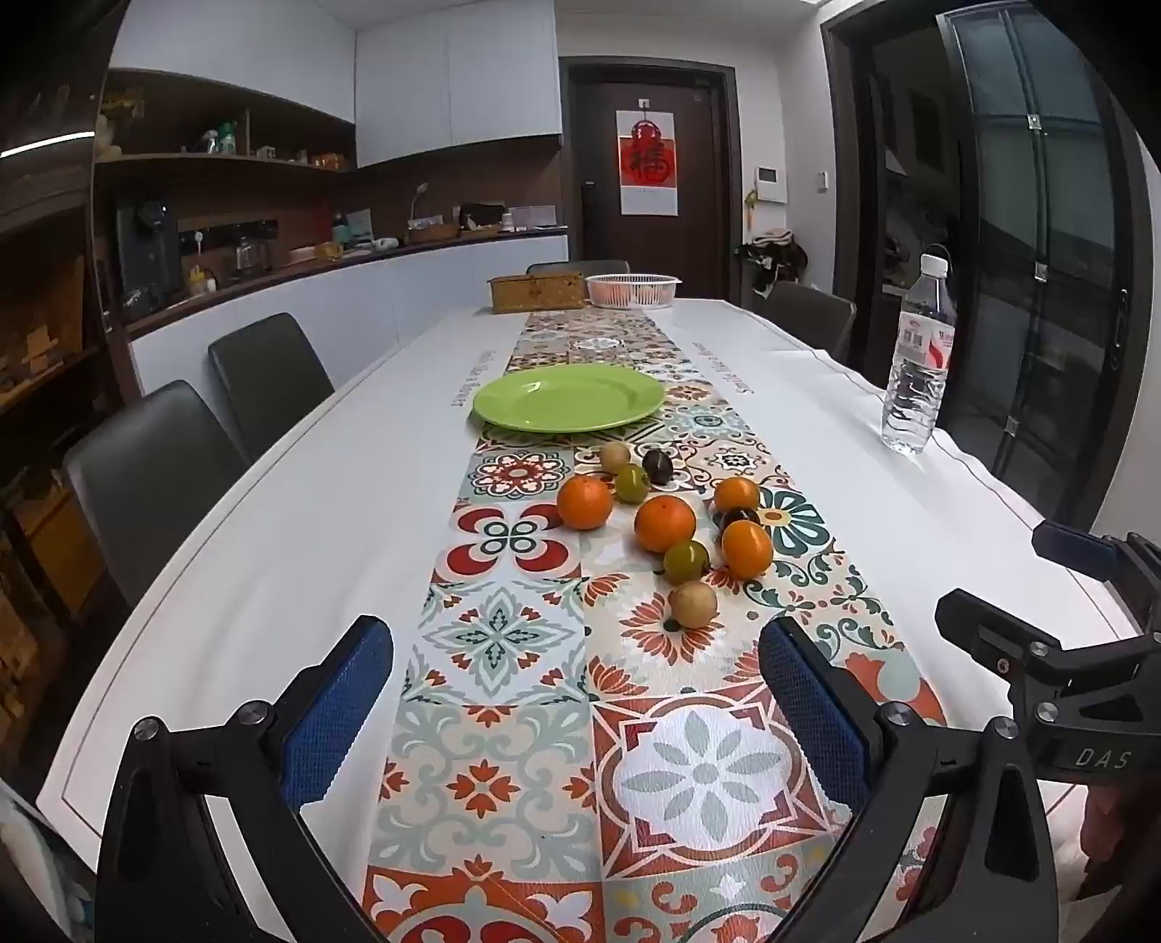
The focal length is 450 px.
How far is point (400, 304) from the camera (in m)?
1.970
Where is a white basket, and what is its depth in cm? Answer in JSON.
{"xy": [630, 292], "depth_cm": 110.4}
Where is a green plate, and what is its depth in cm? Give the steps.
Pixel: (570, 397)
Endpoints: (474, 398), (662, 398)
Size in pixels = 662 - 474 = 188 px
Real size ≈ 21.7 cm
Distance = focal length * real size / size in pixels = 450 * 21.7 / 188 = 51.9 cm
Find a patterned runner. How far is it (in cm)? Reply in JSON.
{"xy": [594, 771], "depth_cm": 17.1}
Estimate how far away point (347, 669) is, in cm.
8.1
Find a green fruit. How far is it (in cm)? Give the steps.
Pixel: (687, 561)
Endpoints: (663, 567), (708, 555)
Size in pixels = sqrt((708 - 663)^2 + (567 - 555)^2) = 47 px
Real size ≈ 2.8 cm
Distance = focal length * real size / size in pixels = 450 * 2.8 / 47 = 26.8 cm
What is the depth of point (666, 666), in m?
0.219
